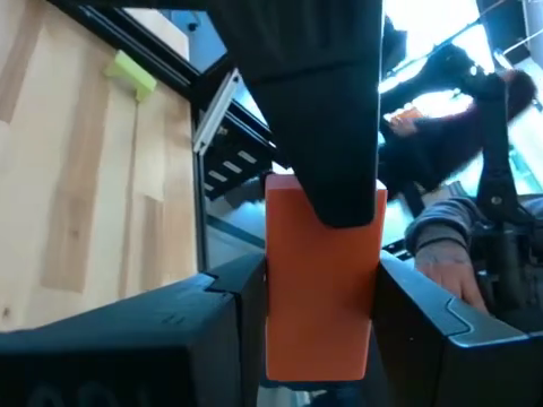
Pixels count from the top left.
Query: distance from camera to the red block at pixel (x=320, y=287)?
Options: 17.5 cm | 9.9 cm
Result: 9.9 cm
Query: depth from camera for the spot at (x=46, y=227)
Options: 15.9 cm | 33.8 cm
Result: 33.8 cm
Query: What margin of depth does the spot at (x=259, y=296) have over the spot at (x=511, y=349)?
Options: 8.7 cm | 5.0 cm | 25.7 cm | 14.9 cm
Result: 5.0 cm
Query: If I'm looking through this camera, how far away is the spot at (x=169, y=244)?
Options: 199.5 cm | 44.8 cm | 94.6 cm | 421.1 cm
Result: 44.8 cm
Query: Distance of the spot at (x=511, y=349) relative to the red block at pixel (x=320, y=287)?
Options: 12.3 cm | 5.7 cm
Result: 5.7 cm
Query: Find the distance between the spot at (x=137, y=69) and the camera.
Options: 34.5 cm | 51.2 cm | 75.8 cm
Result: 51.2 cm
